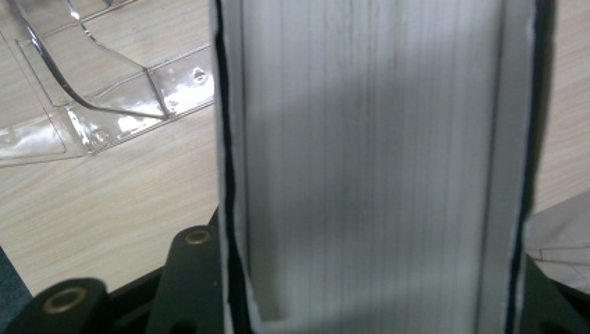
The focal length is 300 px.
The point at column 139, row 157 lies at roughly 26.1 centimetres from the camera.
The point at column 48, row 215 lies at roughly 26.0 centimetres from the camera.
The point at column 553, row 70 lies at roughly 28.2 centimetres from the camera.
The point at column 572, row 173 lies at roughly 29.7 centimetres from the camera.
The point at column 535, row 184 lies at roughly 29.6 centimetres from the camera.
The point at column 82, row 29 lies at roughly 24.4 centimetres from the camera.
